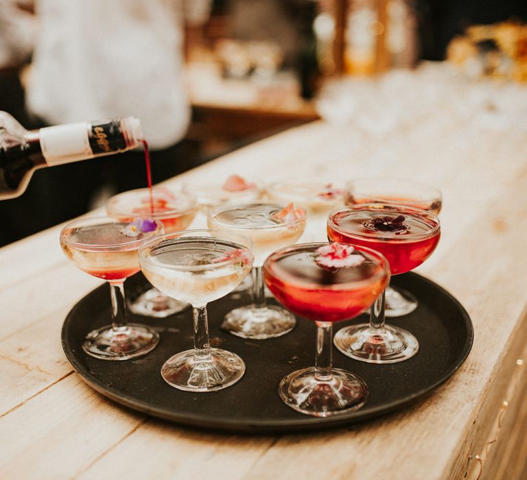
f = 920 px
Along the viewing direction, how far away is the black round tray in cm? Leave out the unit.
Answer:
78.1
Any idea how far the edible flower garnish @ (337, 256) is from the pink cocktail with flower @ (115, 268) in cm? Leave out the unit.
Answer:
20.0
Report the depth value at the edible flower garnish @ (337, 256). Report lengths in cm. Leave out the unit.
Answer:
71.9
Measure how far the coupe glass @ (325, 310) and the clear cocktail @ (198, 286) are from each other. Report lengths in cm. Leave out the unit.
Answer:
10.3
